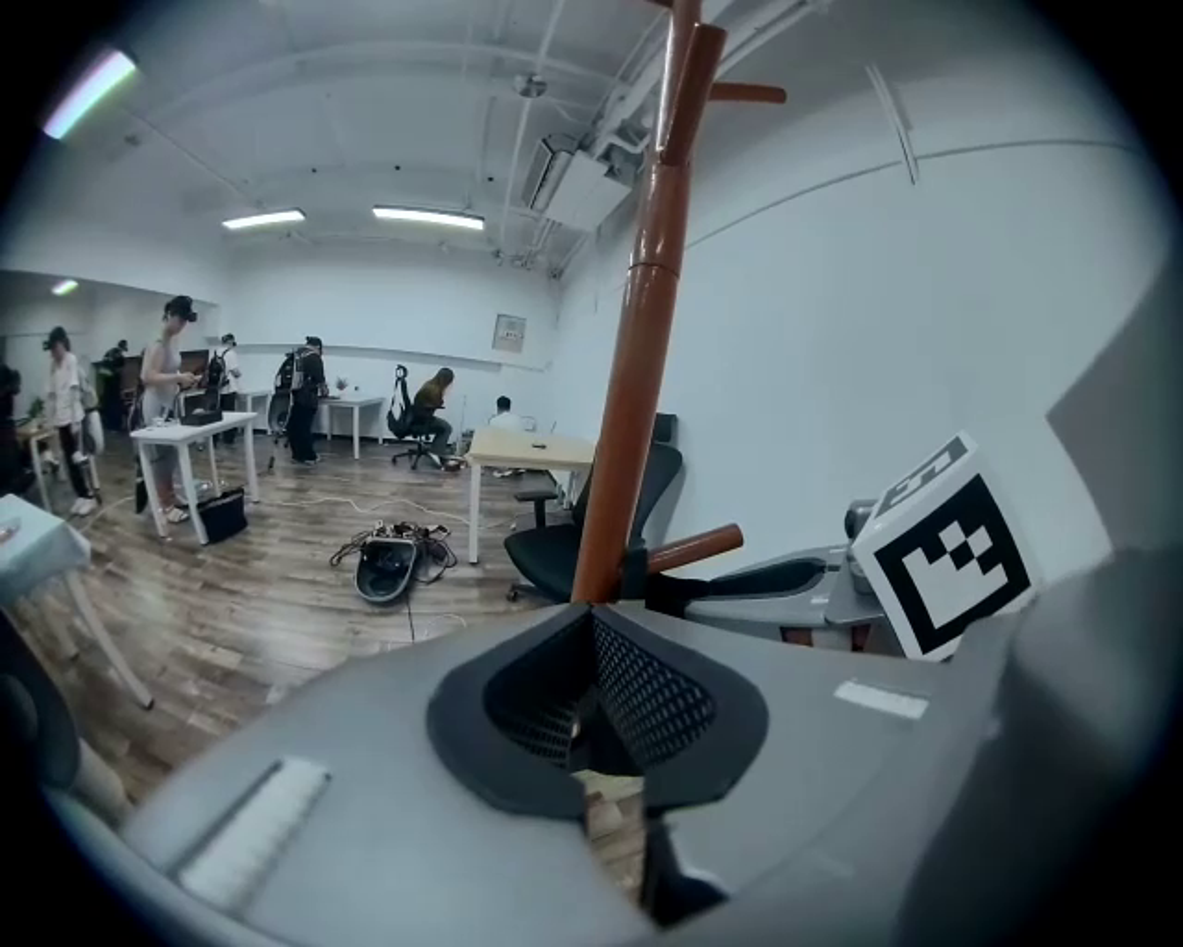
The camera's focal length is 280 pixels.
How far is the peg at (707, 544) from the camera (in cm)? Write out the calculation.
Real size ≈ 6.6 cm
Edges: (647, 564), (742, 533)
Apparent size = sqrt((742 - 647)^2 + (564 - 533)^2) = 100 px
Depth = focal length * real size / apparent size = 280 * 6.6 / 100 = 18.5 cm
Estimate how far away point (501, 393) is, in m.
4.37
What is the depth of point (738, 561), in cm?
101.9
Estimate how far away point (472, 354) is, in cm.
398.4
